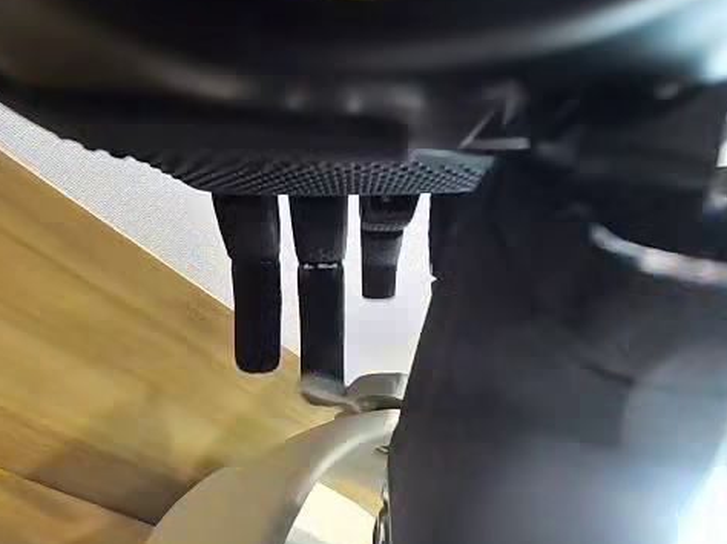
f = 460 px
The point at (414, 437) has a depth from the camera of 6.6 centimetres.
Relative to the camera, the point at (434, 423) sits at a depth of 6.2 centimetres.
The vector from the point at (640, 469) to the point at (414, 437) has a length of 2.8 centimetres.
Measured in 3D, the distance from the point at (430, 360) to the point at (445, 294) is 1.0 centimetres.
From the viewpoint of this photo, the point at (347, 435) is 11.7 centimetres away.
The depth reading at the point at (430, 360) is 6.4 centimetres.
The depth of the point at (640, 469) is 5.4 centimetres.
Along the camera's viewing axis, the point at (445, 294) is 6.2 centimetres out.
